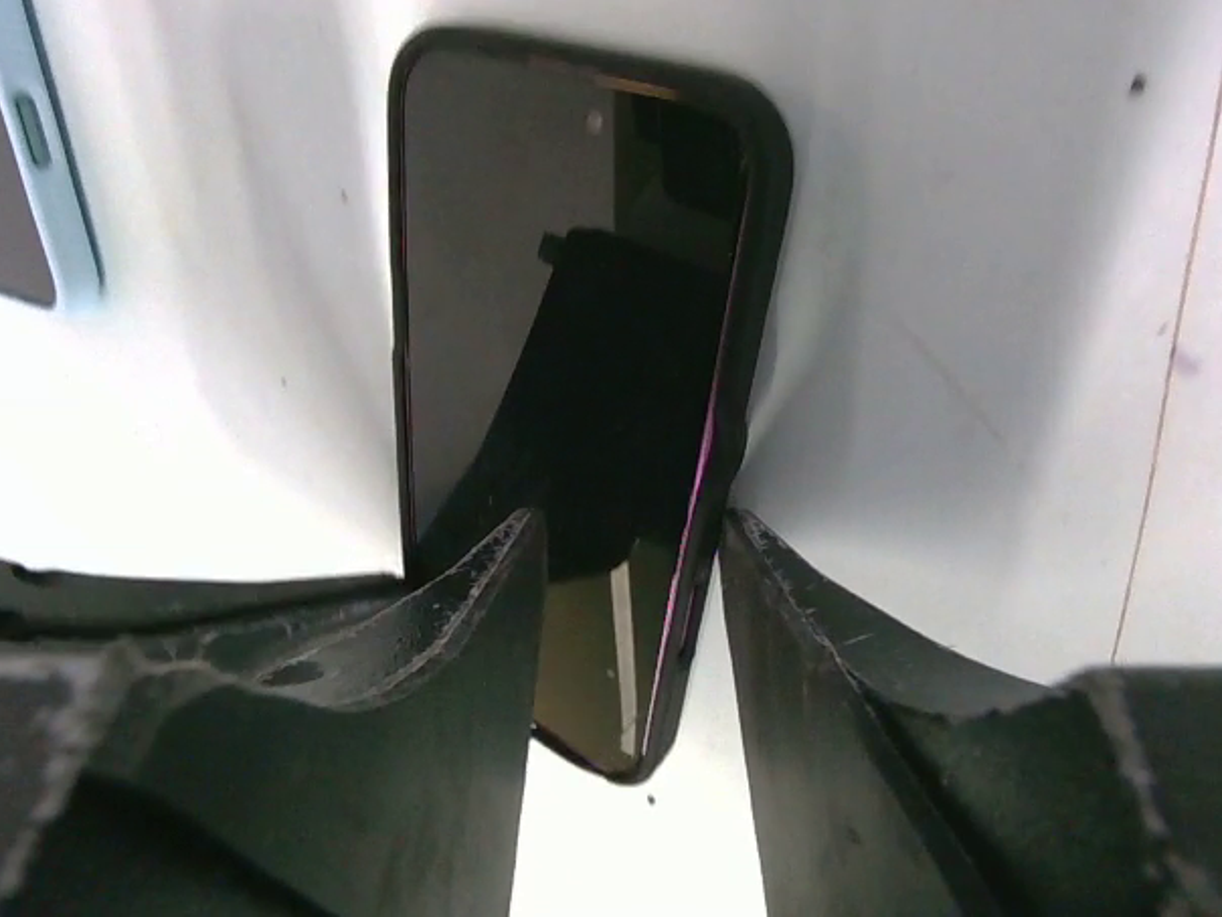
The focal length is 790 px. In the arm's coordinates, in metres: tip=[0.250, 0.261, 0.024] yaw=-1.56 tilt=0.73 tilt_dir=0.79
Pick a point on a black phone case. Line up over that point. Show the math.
Black phone case: pixel (733, 98)
Where the gripper would land: (649, 514)
Offset right in the image ≈ 0.014 m
Offset up in the image ≈ 0.074 m
Image right, in the arm's axes = (cos(yaw), sin(yaw)) = (cos(-1.56), sin(-1.56)) = (0.011, -1.000)
Image up, in the arm's axes = (-sin(yaw), cos(yaw)) = (1.000, 0.011)
Move = offset right × image right + offset up × image up = 0.014 × (0.011, -1.000) + 0.074 × (1.000, 0.011) = (0.074, -0.013) m
New position = tip + move = (0.250, 0.261) + (0.074, -0.013) = (0.324, 0.248) m
Length of the move = √(0.074² + (-0.013)²) = 0.075 m
Lined up to begin with (within 0.02 m)? 0.075 ≥ 0.02, so no
